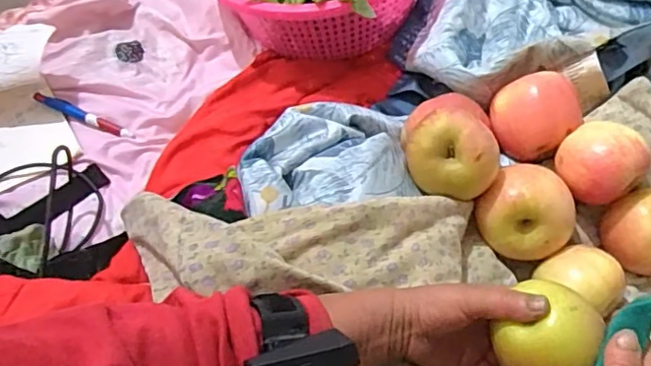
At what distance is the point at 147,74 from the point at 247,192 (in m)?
0.349

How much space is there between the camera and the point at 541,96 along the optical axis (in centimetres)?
62.2

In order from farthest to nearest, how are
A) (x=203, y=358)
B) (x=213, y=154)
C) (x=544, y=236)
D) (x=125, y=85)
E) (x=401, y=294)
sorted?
1. (x=125, y=85)
2. (x=213, y=154)
3. (x=544, y=236)
4. (x=401, y=294)
5. (x=203, y=358)

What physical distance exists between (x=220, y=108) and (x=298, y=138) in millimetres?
185

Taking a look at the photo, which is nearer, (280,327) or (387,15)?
(280,327)

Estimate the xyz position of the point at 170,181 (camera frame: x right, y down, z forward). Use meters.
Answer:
(-0.180, -0.002, 0.677)

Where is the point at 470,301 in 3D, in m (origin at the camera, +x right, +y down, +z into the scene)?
(0.105, 0.086, 0.423)

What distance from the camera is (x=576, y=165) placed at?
0.577 metres

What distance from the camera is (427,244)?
525 millimetres

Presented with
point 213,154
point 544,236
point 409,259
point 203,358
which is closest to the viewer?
point 203,358

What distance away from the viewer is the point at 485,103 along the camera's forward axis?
2.183ft

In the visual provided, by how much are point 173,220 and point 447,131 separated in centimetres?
26.2

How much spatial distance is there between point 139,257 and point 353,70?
377 millimetres

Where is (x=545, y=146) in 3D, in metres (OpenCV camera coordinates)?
(0.234, -0.039, 0.619)

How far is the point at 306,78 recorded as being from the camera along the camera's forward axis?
75.5cm

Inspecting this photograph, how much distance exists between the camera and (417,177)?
552mm

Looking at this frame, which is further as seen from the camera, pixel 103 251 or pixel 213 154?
pixel 213 154

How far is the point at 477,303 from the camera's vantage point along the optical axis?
421 mm

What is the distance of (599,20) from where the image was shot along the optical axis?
0.736m

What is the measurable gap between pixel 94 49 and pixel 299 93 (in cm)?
28.9

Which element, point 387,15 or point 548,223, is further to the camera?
point 387,15

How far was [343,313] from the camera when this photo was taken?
43.3 centimetres

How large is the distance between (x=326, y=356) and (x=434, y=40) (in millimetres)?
455
